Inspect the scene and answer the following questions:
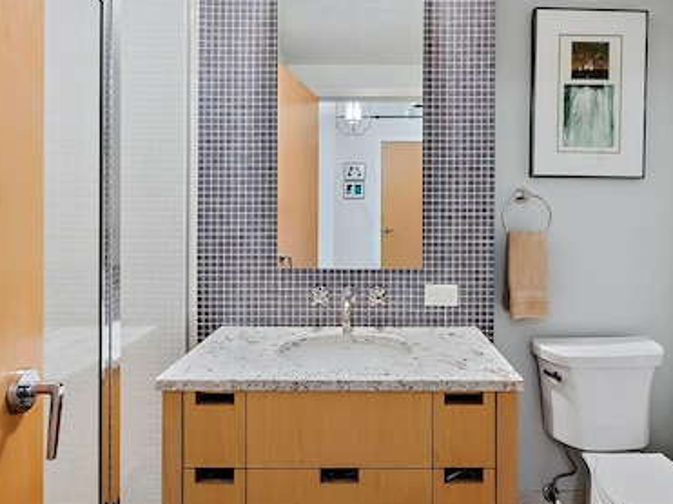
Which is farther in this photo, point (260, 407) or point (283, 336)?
point (283, 336)

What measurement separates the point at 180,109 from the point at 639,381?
1.96m

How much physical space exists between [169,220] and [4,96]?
1382 mm

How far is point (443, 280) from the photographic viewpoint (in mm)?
2377

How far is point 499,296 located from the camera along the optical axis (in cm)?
257

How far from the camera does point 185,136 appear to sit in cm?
235

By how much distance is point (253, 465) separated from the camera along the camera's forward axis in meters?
1.82

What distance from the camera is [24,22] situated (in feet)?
2.97

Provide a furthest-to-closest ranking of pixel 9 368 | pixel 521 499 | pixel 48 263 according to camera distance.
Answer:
pixel 521 499 → pixel 48 263 → pixel 9 368

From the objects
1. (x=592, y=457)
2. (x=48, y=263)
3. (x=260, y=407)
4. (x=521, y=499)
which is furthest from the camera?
(x=521, y=499)

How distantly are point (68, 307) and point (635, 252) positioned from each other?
217 centimetres

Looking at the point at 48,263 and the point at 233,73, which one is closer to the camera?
the point at 48,263

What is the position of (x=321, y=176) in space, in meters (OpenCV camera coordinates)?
(-0.05, -0.29, 2.38)

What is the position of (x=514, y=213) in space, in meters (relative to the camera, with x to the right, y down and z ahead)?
(0.73, -0.16, 2.56)

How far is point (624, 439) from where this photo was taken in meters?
2.35

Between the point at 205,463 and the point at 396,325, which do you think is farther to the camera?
the point at 396,325

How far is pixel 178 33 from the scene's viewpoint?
2.22 meters

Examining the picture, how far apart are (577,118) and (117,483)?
6.82 feet

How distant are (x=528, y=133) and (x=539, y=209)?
32 centimetres

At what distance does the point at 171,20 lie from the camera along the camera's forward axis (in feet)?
7.06

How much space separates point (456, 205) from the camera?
2352mm

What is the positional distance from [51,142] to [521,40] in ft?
6.36

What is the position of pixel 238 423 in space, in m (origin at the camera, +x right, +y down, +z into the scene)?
(-0.27, 0.47, 1.82)
